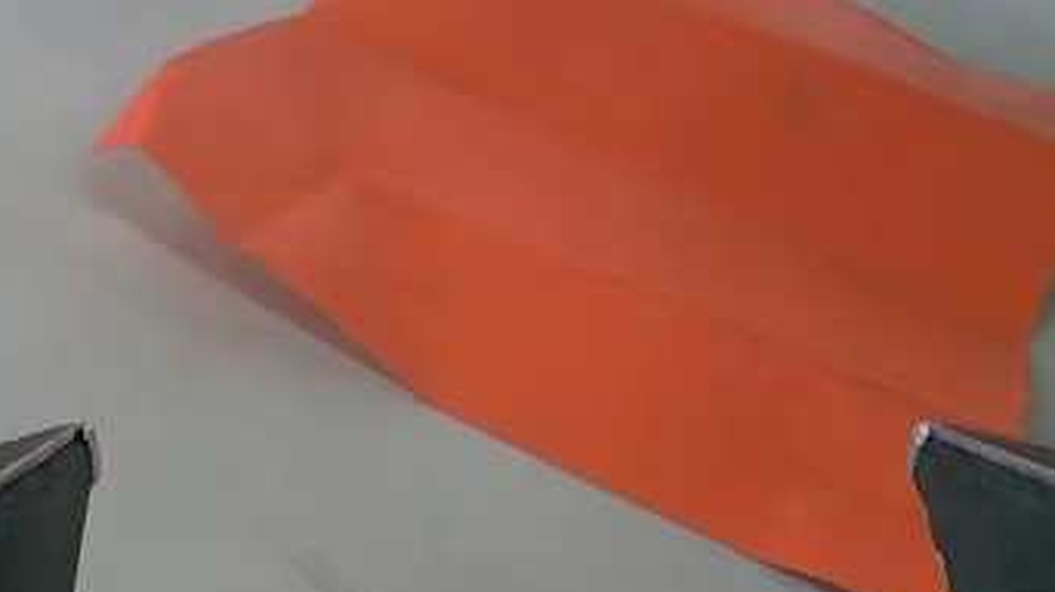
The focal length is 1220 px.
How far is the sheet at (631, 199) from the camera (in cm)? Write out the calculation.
True size ≈ 15.0 cm
Opposite edges: (256, 26), (1026, 381)
Size in pixels = √((1026 − 256)² + (381 − 26)²) = 848 px
Distance from the camera = focal length × true size ÷ size in pixels = 1220 × 15.0 ÷ 848 = 21.6 cm
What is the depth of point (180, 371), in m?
0.185
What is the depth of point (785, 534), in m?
0.174
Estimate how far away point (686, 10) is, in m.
0.236
